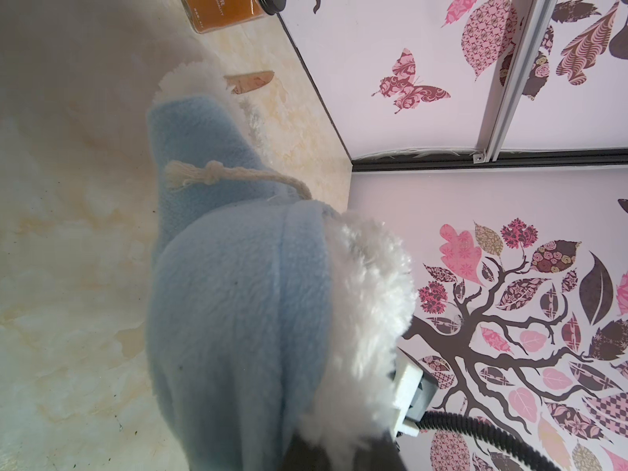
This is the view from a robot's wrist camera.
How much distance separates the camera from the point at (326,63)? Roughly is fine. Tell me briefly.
From the viewpoint of this photo, the point at (326,63) is 23 in away.
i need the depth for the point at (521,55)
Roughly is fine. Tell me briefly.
The point at (521,55) lies at roughly 17 in from the camera.
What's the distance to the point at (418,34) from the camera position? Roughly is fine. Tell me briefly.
The depth of the point at (418,34) is 19 in.
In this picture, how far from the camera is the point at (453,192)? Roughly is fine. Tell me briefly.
The estimated depth of the point at (453,192) from the camera is 31 in.
